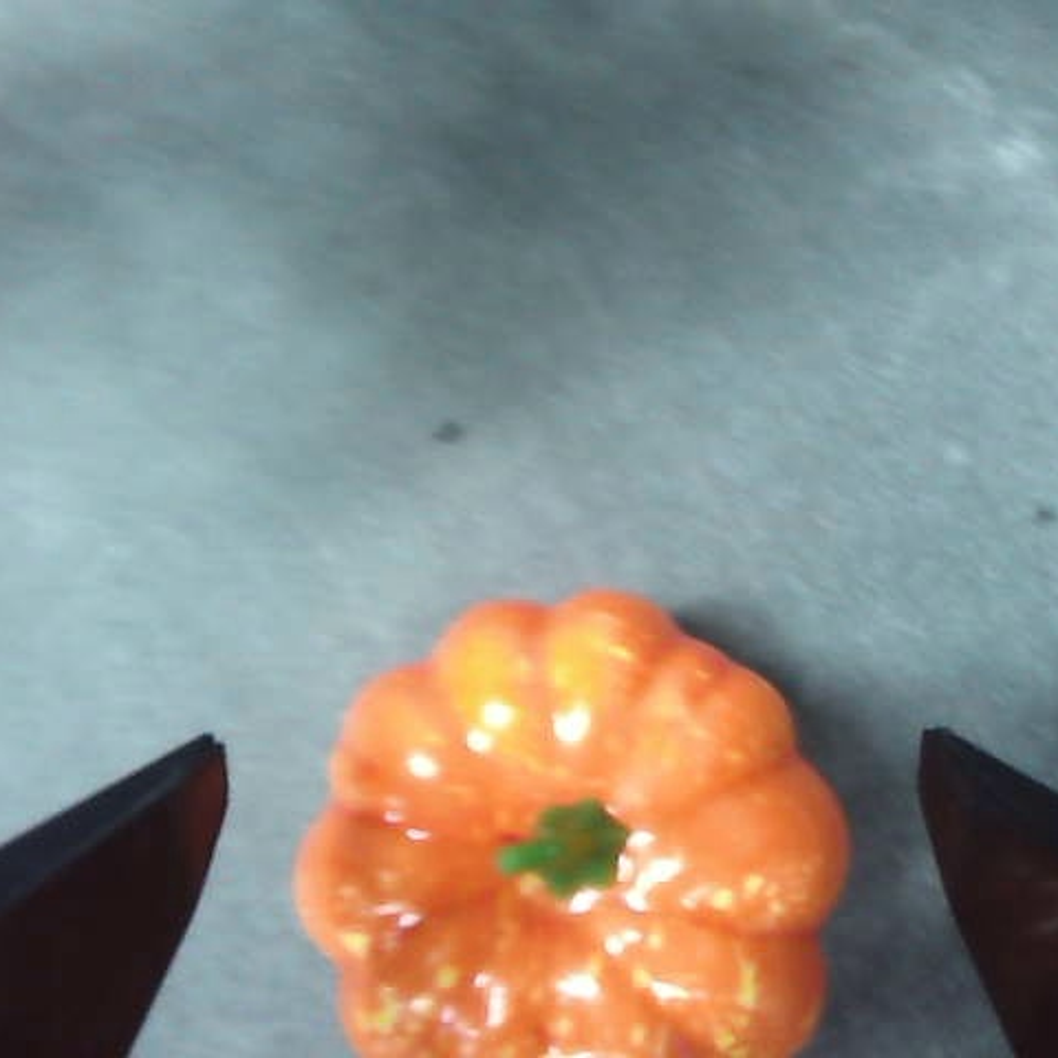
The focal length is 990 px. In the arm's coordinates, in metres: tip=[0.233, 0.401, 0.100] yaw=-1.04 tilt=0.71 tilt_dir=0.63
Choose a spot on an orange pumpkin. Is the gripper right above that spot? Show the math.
Orange pumpkin: at (578, 849)
Where the gripper would land: (588, 777)
Offset right in the image ≈ -0.001 m
Offset up in the image ≈ -0.010 m
Image right, in the arm's axes = (cos(yaw), sin(yaw)) = (cos(-1.04), sin(-1.04)) = (0.506, -0.862)
Image up, in the arm's axes = (-sin(yaw), cos(yaw)) = (0.862, 0.506)
Move = offset right × image right + offset up × image up = -0.001 × (0.506, -0.862) + (-0.010) × (0.862, 0.506) = (-0.009, -0.004) m
New position = tip + move = (0.233, 0.401) + (-0.009, -0.004) = (0.224, 0.397) m
Length of the move = √((-0.009)² + (-0.004)²) = 0.010 m
Lined up (within 0.02 m)? 0.010 < 0.02, so yes
